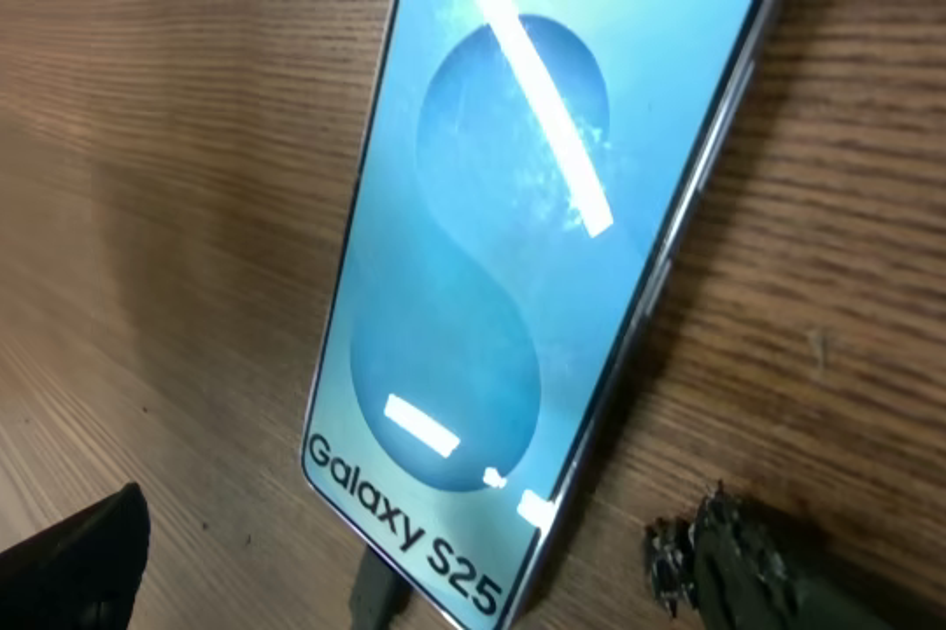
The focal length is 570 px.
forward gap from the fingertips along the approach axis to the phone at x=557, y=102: 0.028 meters
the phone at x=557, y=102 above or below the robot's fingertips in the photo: above
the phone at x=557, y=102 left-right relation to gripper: right
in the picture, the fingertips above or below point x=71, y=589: above
